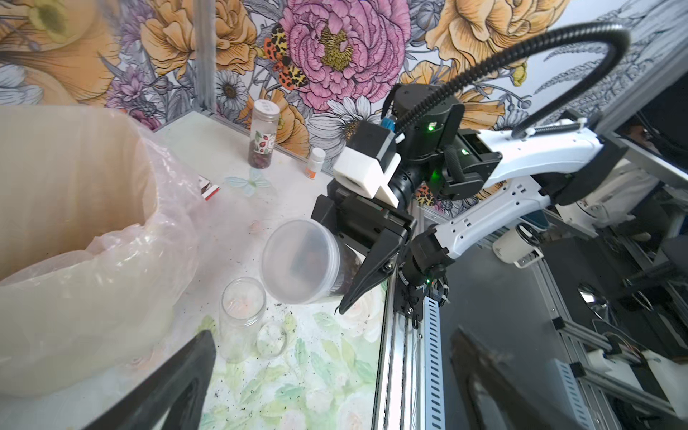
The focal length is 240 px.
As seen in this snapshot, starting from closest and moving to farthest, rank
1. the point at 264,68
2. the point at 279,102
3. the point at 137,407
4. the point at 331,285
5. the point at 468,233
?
1. the point at 137,407
2. the point at 331,285
3. the point at 468,233
4. the point at 264,68
5. the point at 279,102

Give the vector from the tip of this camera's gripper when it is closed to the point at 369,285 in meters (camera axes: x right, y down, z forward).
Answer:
(0.032, 0.019, 0.137)

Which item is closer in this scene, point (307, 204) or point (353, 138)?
point (353, 138)

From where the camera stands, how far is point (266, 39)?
2.201ft

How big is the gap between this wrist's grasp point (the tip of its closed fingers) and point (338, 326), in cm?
42.5

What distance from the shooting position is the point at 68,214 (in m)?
0.326

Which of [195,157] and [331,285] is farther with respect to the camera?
[195,157]

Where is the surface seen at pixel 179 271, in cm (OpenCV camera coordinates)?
(-15.6, 5.9, 23.9)

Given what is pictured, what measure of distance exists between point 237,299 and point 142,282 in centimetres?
10.7

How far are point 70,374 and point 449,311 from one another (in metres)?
0.679

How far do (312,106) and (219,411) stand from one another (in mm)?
703

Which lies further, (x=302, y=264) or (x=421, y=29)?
(x=421, y=29)

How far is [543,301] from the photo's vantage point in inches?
29.08

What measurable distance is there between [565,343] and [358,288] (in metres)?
0.807

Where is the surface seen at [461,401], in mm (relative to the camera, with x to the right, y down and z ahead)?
(245, 356, 473)

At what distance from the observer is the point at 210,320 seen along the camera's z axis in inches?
16.44

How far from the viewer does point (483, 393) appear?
0.080m

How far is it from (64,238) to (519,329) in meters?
0.954

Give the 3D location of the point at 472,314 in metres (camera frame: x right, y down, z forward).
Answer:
(0.346, 0.254, 0.615)

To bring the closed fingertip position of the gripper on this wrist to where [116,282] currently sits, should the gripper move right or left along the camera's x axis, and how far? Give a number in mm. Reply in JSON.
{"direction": "left", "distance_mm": 172}

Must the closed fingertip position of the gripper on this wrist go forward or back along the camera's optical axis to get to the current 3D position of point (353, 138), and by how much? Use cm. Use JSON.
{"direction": "forward", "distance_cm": 8.8}

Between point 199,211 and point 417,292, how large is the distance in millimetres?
487

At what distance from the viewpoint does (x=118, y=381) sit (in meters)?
0.334

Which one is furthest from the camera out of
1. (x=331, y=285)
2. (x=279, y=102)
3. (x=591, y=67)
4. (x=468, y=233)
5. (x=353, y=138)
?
(x=279, y=102)

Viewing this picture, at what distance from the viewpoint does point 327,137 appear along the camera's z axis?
799 millimetres

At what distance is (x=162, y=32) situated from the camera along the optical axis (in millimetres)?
594

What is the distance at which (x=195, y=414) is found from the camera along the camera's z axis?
0.270 feet
